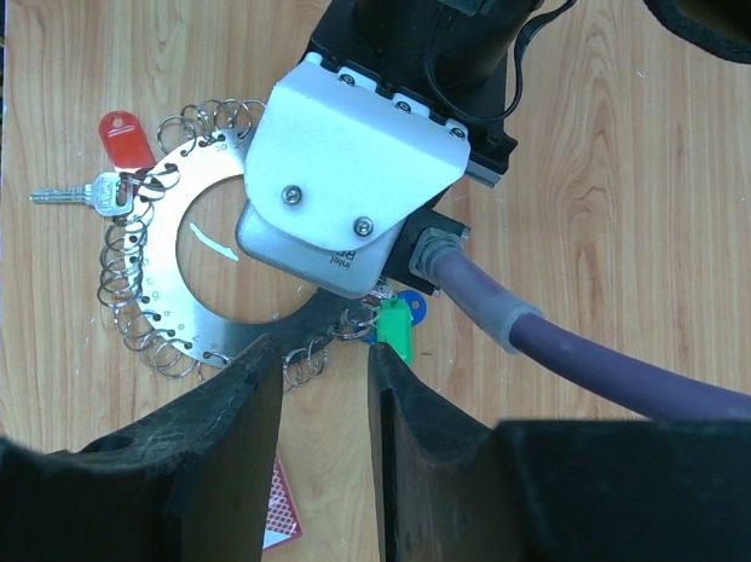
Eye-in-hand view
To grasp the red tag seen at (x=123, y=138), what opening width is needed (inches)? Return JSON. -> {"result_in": 0.9}
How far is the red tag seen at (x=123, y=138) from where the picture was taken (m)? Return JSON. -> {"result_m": 0.286}
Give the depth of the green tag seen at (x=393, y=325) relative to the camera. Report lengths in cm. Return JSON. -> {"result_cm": 31.3}
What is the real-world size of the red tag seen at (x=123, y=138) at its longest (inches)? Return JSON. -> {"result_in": 1.4}
